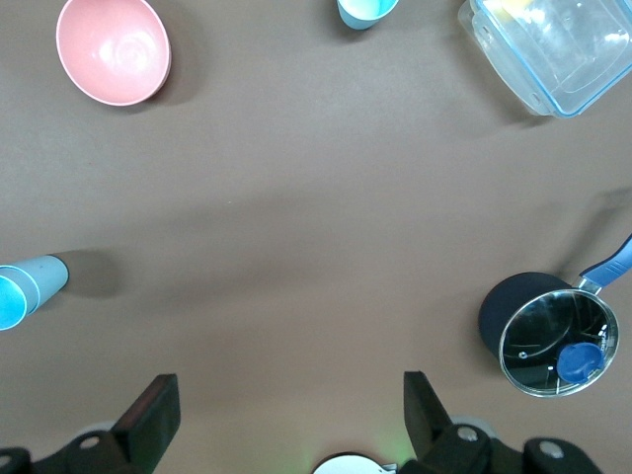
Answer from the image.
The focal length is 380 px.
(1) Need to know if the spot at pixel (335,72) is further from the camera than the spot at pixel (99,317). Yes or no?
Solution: no
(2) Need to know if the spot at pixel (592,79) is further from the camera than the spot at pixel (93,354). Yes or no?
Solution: no
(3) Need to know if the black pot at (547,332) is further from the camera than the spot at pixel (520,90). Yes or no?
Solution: yes
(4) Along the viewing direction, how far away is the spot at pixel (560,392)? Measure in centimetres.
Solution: approx. 55.2 centimeters
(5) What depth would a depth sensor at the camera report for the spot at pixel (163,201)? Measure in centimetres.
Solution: approx. 56.2 centimeters
